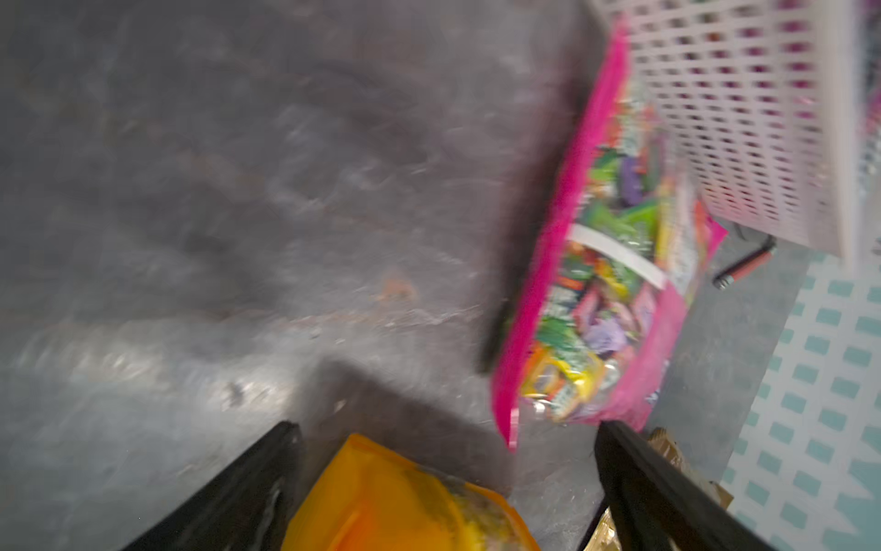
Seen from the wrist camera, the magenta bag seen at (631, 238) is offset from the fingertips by 4.4 in to the right.
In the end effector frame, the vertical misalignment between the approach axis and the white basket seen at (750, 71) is 3.9 in up.
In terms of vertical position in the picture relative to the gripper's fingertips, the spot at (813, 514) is further down.
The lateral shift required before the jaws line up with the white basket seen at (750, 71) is 5.4 in to the right.
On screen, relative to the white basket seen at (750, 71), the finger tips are lower.
